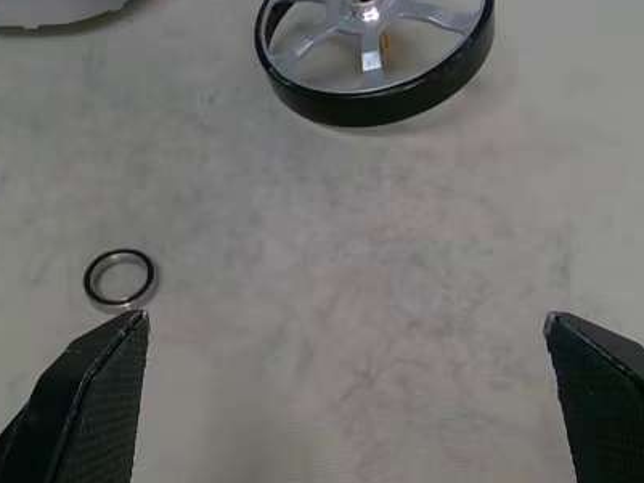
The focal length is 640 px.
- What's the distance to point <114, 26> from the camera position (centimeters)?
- Maybe 25.3 centimeters.
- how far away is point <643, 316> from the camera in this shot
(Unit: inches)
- Looks like 6.7 inches.
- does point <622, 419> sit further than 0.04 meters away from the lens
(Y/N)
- Y
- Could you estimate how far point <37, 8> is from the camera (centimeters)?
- 23.8 centimeters, roughly.
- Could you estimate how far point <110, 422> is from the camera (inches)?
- Close to 3.2 inches.
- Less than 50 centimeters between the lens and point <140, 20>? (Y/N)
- Y
